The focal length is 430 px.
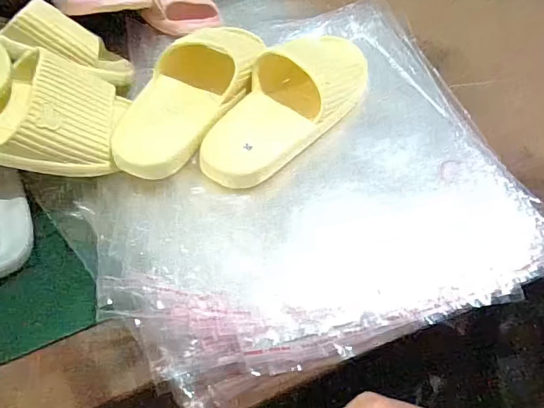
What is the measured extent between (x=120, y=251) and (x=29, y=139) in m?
0.13

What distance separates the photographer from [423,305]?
35.1 cm

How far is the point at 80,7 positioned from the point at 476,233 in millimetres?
481

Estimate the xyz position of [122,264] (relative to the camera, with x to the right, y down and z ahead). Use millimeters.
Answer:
(-128, 52, 366)

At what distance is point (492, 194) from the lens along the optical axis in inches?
16.09

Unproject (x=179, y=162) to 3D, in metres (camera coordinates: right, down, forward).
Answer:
(-0.093, -0.042, 0.430)

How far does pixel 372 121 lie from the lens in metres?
0.47

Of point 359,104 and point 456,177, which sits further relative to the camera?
point 359,104

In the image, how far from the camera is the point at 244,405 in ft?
1.15

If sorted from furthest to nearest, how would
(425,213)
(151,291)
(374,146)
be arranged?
(374,146) > (425,213) > (151,291)

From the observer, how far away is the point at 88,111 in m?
0.41

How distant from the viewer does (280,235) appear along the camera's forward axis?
0.40 metres

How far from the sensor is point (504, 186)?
410mm

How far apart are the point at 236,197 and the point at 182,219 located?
5.9 cm

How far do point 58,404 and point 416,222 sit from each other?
1.136ft

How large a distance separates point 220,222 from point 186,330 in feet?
0.34

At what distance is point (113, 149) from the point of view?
41.7 centimetres

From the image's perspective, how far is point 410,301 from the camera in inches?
14.01

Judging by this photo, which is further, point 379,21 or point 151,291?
point 379,21

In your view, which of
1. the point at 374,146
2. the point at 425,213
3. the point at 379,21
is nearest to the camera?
the point at 425,213

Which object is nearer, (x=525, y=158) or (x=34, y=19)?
(x=34, y=19)

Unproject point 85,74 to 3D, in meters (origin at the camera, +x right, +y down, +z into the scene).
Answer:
(-0.185, -0.129, 0.424)

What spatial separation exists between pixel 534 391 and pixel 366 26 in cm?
44.9
